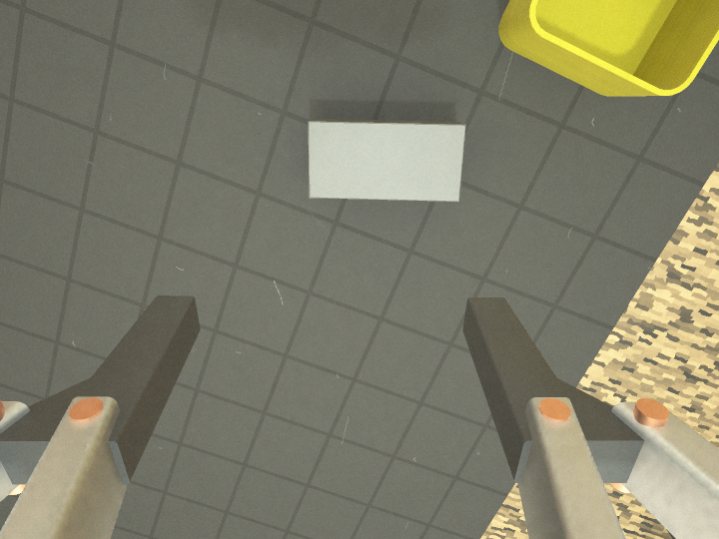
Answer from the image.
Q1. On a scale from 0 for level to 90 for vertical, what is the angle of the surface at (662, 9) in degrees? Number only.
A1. 0

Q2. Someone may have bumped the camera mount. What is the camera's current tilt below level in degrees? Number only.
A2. 70

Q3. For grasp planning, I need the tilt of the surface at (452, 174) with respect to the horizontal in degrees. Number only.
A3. 0

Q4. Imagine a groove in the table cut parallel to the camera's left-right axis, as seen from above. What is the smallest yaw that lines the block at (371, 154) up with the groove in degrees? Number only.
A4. 1

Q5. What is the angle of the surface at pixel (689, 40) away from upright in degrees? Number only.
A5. 0

